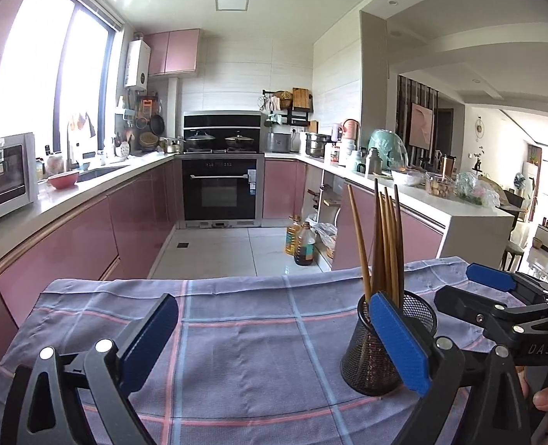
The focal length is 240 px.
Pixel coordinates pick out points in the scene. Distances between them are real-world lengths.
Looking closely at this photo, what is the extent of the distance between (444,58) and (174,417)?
3.33m

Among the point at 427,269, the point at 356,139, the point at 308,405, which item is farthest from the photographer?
the point at 356,139

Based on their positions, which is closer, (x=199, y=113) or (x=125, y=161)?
(x=125, y=161)

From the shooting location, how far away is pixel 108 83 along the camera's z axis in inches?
62.77

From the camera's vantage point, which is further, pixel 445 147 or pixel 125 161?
pixel 445 147

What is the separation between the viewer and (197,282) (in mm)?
385

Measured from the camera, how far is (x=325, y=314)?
0.34 metres

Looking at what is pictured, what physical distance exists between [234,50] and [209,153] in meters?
1.44

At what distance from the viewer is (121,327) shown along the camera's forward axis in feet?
0.87

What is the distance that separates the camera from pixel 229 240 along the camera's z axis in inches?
89.72

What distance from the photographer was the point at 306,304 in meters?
0.36

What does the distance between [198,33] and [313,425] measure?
308.7cm

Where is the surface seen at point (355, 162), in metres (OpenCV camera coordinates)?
(0.523, -0.386, 1.451)

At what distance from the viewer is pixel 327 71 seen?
2190 mm

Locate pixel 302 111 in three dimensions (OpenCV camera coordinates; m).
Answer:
(0.351, -1.386, 2.733)

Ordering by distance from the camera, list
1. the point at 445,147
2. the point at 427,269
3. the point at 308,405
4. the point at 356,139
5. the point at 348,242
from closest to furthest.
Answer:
the point at 308,405
the point at 427,269
the point at 348,242
the point at 356,139
the point at 445,147

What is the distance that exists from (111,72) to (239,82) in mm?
1520

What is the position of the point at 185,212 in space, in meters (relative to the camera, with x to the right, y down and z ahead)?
(-0.937, -0.111, 2.404)

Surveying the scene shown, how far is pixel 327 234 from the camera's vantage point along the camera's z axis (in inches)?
68.49

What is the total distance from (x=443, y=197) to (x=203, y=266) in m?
1.68

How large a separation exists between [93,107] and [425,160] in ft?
14.57

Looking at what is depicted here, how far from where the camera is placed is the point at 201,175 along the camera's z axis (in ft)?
7.54

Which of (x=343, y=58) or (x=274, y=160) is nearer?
(x=343, y=58)
